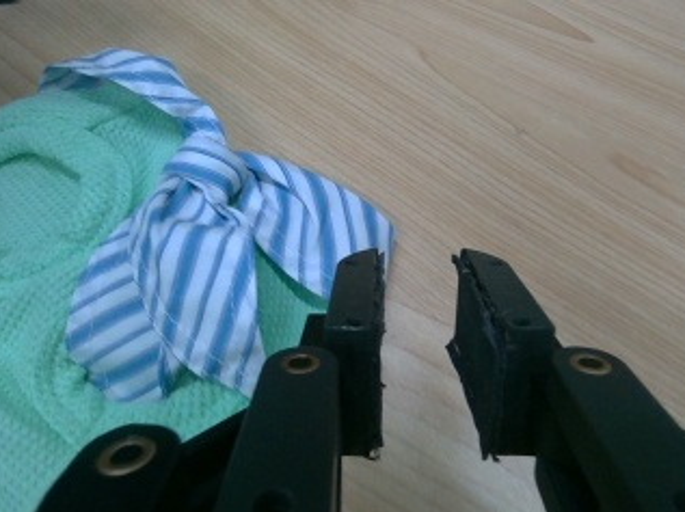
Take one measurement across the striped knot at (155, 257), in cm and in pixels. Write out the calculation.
Real size ~ 7.7 cm
Endpoints: (81, 364), (230, 150)
Size in pixels = sqrt((230 - 81)**2 + (364 - 150)**2) = 261 px
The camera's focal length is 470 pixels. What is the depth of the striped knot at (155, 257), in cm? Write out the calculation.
Distance = focal length * real size / size in pixels = 470 * 7.7 / 261 = 13.9 cm
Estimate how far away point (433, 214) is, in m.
0.166
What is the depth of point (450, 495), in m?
0.128
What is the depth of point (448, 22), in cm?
20.9
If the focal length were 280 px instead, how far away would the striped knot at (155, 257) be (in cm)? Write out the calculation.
Distance = focal length * real size / size in pixels = 280 * 7.7 / 261 = 8.3 cm
